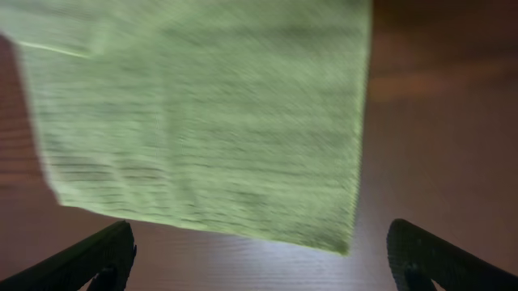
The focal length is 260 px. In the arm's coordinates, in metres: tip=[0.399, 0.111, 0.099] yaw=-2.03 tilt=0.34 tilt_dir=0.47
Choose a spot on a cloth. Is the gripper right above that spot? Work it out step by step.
Cloth: at (198, 120)
Going straight down, the gripper lands at: (297, 160)
Offset right in the picture ≈ -0.080 m
Offset up in the picture ≈ 0.026 m
Picture right, in the arm's axes = (cos(yaw), sin(yaw)) = (cos(-2.03), sin(-2.03)) = (-0.443, -0.896)
Picture up, in the arm's axes = (-sin(yaw), cos(yaw)) = (0.896, -0.443)
Move = offset right × picture right + offset up × picture up = -0.080 × (-0.443, -0.896) + 0.026 × (0.896, -0.443) = (0.059, 0.060) m
Goal = tip + move = (0.399, 0.111) + (0.059, 0.060) = (0.458, 0.171) m
Distance to move = √(0.059² + 0.060²) = 0.084 m
Lined up (within 0.02 m)? 0.084 ≥ 0.02, so no
